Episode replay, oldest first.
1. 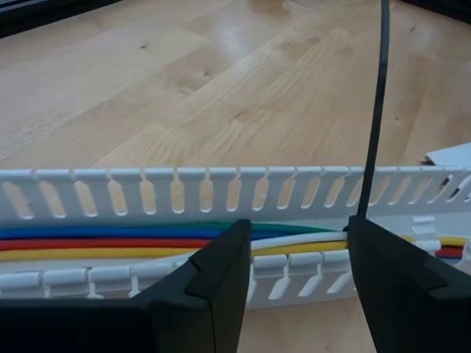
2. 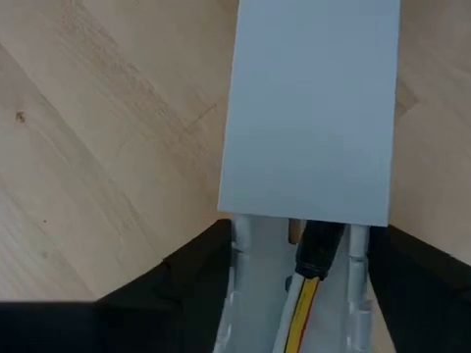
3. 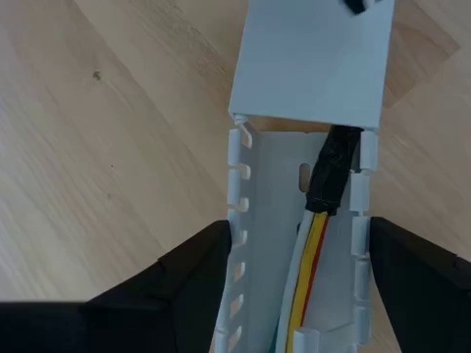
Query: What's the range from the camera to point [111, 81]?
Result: The camera is 179 mm from point [111, 81].
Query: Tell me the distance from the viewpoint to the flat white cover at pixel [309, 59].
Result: It's 101 mm away.
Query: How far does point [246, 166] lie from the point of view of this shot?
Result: 122 mm, roughly.
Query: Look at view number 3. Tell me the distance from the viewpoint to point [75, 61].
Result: About 186 mm.
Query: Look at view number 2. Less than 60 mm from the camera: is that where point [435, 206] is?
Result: No.
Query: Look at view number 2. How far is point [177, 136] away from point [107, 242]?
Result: They're about 59 mm apart.
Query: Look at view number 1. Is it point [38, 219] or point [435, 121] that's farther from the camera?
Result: The more distant is point [435, 121].
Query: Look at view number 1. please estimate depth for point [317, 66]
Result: It's 319 mm away.
